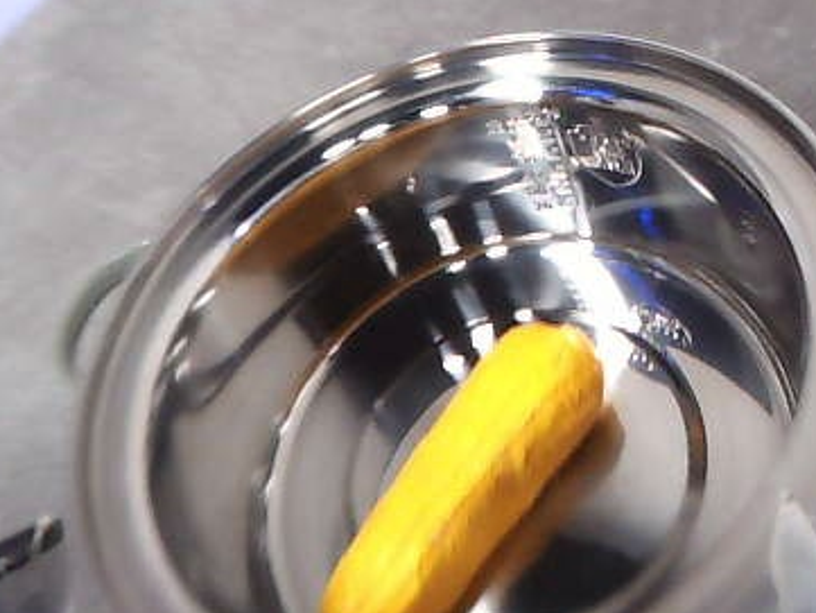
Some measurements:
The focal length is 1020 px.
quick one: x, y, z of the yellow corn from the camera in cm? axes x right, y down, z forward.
0.9, 4.4, 32.1
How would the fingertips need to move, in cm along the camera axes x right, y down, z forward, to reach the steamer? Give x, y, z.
1.4, -1.2, 20.5
